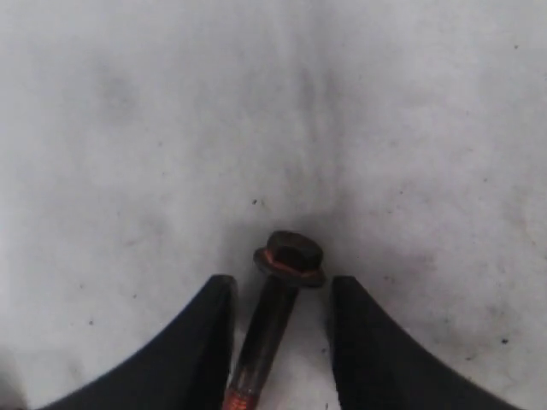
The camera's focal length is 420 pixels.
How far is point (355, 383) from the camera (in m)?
0.093
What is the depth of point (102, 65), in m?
0.128
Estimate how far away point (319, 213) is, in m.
0.121
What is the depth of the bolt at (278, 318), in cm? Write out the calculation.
Physical size ≈ 4.2 cm
Edge pixels: (265, 382), (296, 233)
Size in pixels = √((296 - 265)² + (382 - 233)²) = 152 px
Depth = focal length × physical size / size in pixels = 420 × 4.2 / 152 = 11.6 cm
